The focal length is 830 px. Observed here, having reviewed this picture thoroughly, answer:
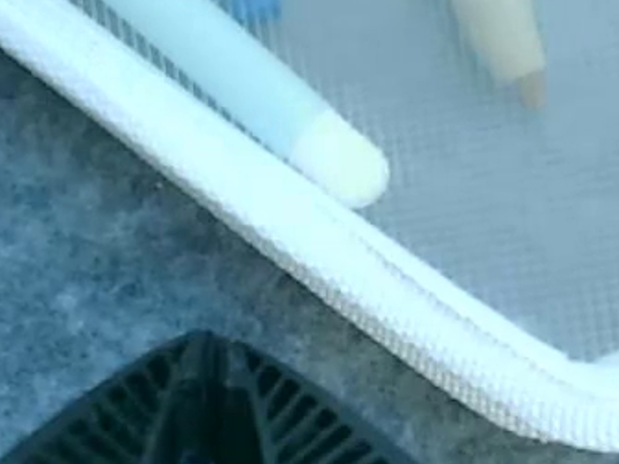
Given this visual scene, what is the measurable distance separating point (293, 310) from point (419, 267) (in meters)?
0.026

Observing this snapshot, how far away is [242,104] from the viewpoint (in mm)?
144

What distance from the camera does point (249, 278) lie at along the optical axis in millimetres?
141

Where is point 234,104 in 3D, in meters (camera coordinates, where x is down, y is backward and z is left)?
(-0.022, -0.144, 0.013)

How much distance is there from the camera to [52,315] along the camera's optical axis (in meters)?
0.140

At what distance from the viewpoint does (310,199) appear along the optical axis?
0.406 feet

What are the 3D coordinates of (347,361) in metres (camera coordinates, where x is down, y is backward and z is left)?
(0.022, -0.139, -0.006)

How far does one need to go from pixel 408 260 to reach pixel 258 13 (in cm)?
5.4

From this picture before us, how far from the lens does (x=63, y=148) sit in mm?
143

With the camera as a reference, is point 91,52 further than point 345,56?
No

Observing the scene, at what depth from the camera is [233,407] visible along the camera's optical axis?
0.366 feet

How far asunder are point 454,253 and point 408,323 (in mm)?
26

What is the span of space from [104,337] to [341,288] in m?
0.045

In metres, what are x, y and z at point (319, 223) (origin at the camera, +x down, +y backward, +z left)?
(-0.001, -0.122, -0.001)

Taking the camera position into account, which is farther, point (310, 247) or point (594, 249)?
point (594, 249)

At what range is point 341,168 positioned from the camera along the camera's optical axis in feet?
0.463

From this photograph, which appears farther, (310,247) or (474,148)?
(474,148)

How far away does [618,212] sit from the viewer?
142mm

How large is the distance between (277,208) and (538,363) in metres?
0.043

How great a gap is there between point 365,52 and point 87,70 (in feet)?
0.162

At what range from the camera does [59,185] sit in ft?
0.468
